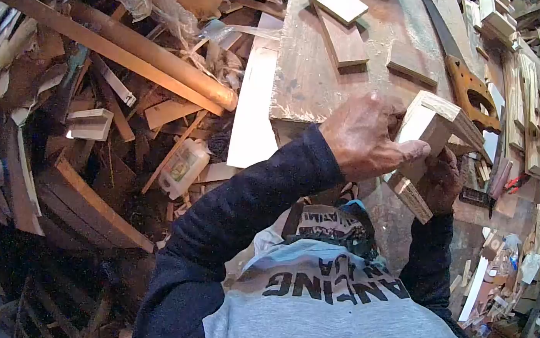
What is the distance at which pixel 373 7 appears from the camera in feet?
1.116

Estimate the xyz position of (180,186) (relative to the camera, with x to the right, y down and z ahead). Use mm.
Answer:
(-501, 97, 1241)

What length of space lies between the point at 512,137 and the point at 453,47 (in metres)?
0.292

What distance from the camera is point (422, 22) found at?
33.0 cm

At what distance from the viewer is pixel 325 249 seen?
13.78 inches

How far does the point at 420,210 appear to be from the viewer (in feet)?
0.708

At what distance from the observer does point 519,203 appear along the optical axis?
0.361m

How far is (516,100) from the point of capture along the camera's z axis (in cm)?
33.1

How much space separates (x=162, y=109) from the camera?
115.3cm

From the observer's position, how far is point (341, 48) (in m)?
0.324

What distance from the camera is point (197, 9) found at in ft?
2.873

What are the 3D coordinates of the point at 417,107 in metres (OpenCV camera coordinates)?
(0.158, -0.067, 0.214)

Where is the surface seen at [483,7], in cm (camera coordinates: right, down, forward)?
(54.3, -43.9, 31.6)
